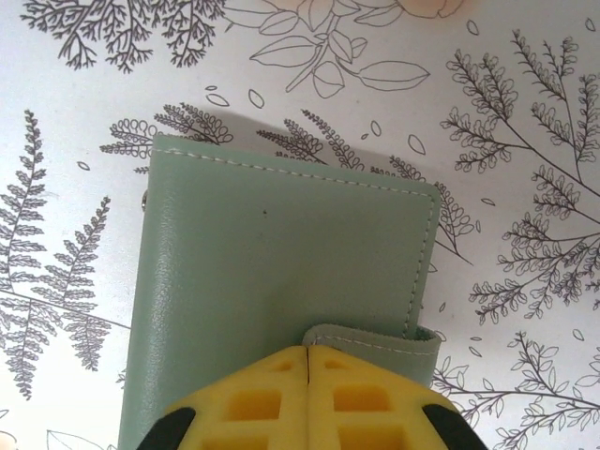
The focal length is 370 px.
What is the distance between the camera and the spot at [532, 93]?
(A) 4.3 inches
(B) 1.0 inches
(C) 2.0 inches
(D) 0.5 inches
(A) 4.3 inches
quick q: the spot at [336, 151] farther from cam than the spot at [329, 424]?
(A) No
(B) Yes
(B) Yes
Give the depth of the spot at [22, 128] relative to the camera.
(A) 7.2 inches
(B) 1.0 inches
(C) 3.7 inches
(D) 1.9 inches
(C) 3.7 inches
